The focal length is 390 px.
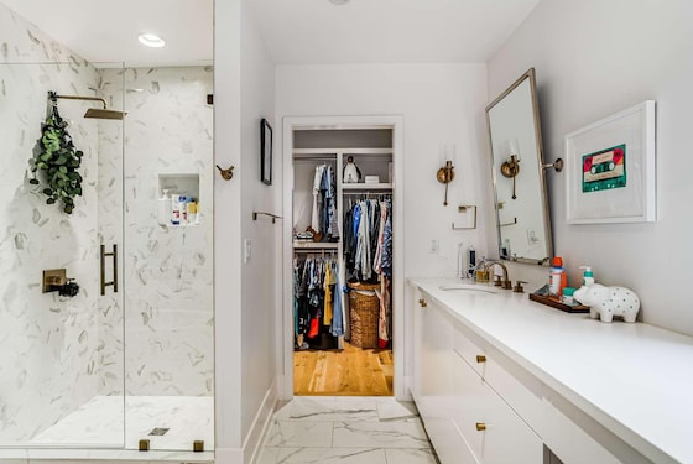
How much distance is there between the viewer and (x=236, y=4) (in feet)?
6.18

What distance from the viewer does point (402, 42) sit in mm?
2623

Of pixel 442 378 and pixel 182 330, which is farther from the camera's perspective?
pixel 182 330

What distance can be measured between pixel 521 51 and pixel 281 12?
147 centimetres

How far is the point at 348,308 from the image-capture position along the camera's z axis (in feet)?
14.2

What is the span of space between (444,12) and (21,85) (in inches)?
94.8

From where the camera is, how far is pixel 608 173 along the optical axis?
1.60 meters

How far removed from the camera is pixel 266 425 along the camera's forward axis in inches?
96.5

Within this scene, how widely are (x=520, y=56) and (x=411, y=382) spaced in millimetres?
2344

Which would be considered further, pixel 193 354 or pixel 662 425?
pixel 193 354

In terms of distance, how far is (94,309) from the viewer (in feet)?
8.49

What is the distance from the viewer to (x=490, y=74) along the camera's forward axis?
9.54ft

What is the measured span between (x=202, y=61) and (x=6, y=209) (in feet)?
4.78

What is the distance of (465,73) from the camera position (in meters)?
2.97

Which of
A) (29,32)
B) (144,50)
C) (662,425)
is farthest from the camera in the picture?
(144,50)

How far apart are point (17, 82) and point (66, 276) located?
1144mm

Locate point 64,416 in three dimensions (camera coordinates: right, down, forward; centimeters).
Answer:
(-175, 114, 236)

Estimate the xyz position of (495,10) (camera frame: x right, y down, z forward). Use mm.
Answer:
(851, -1266, 2260)

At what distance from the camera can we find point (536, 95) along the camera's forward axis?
2115 mm

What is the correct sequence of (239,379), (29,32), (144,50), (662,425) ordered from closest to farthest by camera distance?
(662,425) → (239,379) → (29,32) → (144,50)

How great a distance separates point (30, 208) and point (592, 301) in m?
2.87

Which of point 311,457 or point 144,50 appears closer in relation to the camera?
point 311,457

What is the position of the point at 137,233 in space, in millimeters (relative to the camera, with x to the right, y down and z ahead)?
(-1355, 9, 2493)
